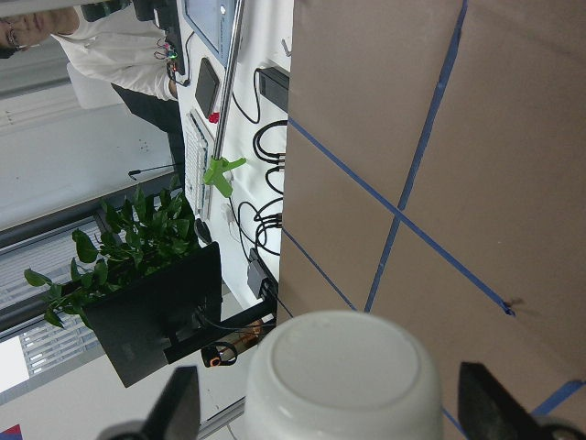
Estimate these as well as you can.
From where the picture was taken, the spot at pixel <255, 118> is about 881 mm away.
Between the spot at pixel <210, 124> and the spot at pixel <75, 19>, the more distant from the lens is the spot at pixel <75, 19>.
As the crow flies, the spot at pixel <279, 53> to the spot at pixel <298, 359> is 675 mm.
